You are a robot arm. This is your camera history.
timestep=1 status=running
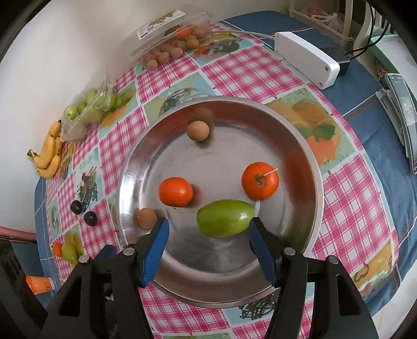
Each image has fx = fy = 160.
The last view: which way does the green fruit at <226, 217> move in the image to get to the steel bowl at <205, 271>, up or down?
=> Down
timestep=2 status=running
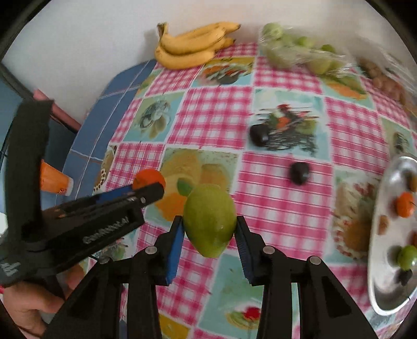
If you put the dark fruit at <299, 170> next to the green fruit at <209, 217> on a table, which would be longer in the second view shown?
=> The green fruit
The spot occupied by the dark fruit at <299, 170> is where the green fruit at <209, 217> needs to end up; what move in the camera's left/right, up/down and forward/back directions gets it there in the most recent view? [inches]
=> Right by 3.9 in / up by 1.4 in / forward by 2.1 in
